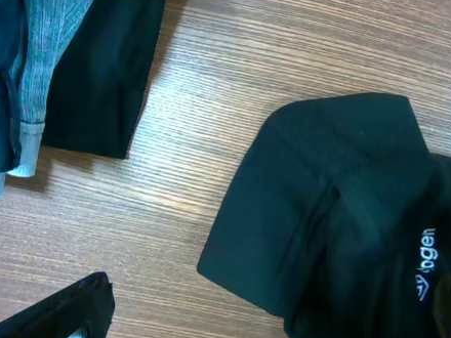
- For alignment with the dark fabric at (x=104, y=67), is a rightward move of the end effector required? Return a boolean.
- False
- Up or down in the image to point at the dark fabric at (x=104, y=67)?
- Up
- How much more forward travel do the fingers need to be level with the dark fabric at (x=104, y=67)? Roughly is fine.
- 126 millimetres
